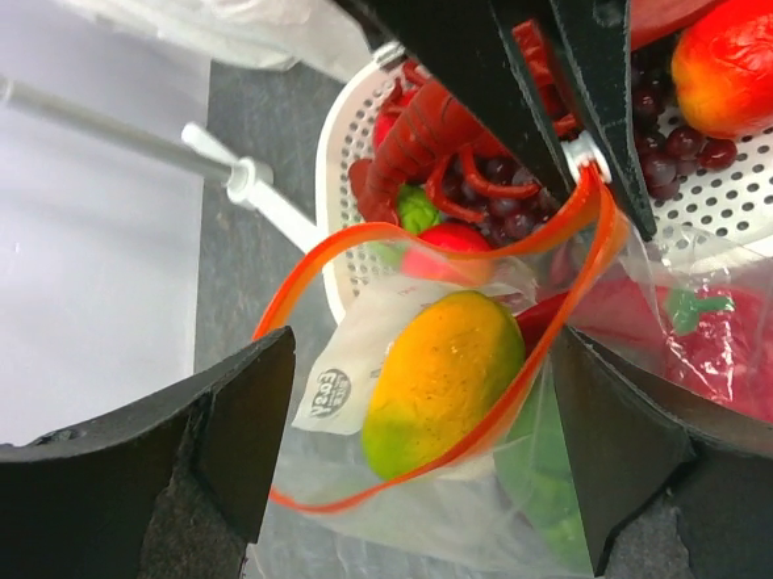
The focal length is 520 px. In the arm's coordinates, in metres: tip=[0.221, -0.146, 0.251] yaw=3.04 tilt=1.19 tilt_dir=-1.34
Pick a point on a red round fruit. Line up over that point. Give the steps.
Red round fruit: pixel (752, 348)
Spot straight below the gripper: (660, 357)
Offset right in the image: about 0.068 m
Offset up in the image: about -0.001 m
Image right, in the arm's axes = (cos(yaw), sin(yaw)) = (cos(3.04), sin(3.04)) = (-0.995, 0.101)
Image up, in the arm's axes = (-sin(yaw), cos(yaw)) = (-0.101, -0.995)
Move = offset right * image right + offset up * image up = 0.068 * (-0.995, 0.101) + (-0.001) * (-0.101, -0.995) = (-0.068, 0.008) m
Target = tip + move = (0.221, -0.146) + (-0.068, 0.008) = (0.153, -0.138) m
Length of the move = sqrt((-0.068)^2 + 0.008^2) = 0.068 m
Lined up to begin with (within 0.02 m)? 0.068 >= 0.02, so no
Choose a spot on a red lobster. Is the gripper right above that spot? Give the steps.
Red lobster: pixel (423, 131)
Spot straight below the gripper: (660, 357)
Offset right in the image: about -0.103 m
Offset up in the image: about 0.146 m
Image right, in the arm's axes = (cos(yaw), sin(yaw)) = (cos(3.04), sin(3.04)) = (-0.995, 0.101)
Image up, in the arm's axes = (-sin(yaw), cos(yaw)) = (-0.101, -0.995)
Move = offset right * image right + offset up * image up = -0.103 * (-0.995, 0.101) + 0.146 * (-0.101, -0.995) = (0.088, -0.156) m
Target = tip + move = (0.221, -0.146) + (0.088, -0.156) = (0.309, -0.302) m
Length of the move = sqrt(0.088^2 + (-0.156)^2) = 0.179 m
Lined up (within 0.02 m)? 0.179 >= 0.02, so no
